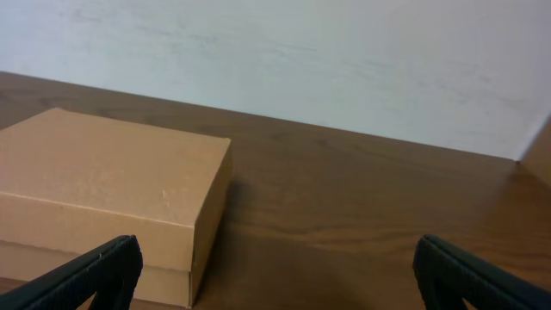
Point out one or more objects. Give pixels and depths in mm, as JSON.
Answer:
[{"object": "white wall", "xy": [345, 59], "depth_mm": 558}]

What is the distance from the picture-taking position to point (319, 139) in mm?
573

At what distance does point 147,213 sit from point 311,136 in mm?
427

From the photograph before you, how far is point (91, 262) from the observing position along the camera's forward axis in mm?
70

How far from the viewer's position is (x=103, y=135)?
0.271 meters

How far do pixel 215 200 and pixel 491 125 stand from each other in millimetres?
648

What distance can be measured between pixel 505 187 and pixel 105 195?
2.140ft

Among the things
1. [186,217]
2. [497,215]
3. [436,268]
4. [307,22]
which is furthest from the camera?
[307,22]

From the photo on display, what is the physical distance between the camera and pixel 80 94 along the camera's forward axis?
572mm

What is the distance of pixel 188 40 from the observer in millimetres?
558

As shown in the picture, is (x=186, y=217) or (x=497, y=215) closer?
(x=186, y=217)

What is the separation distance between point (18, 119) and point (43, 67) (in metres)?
0.217

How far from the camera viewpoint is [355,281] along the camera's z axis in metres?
0.293

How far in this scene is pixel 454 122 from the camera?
611mm

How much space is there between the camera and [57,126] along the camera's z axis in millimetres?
270

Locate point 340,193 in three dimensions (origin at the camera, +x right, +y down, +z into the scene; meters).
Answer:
(0.103, 0.060, 0.424)

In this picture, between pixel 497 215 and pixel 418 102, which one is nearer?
pixel 497 215

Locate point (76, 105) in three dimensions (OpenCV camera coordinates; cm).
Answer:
(-37.5, -9.2, 52.8)
